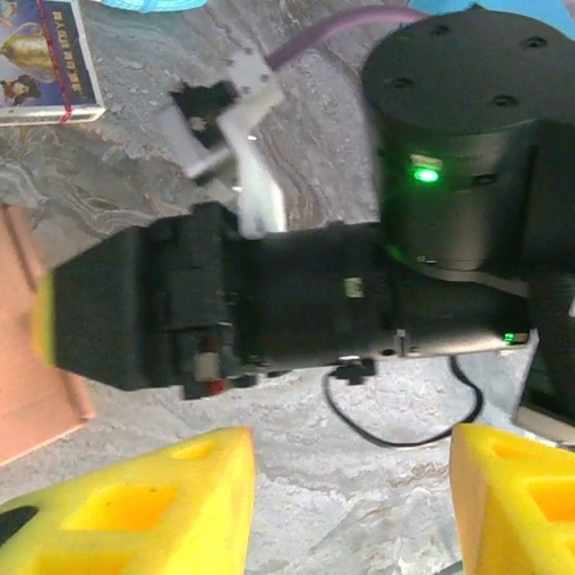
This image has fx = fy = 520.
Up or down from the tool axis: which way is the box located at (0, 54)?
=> Up.
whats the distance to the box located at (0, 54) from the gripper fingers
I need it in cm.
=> 25.3 centimetres.
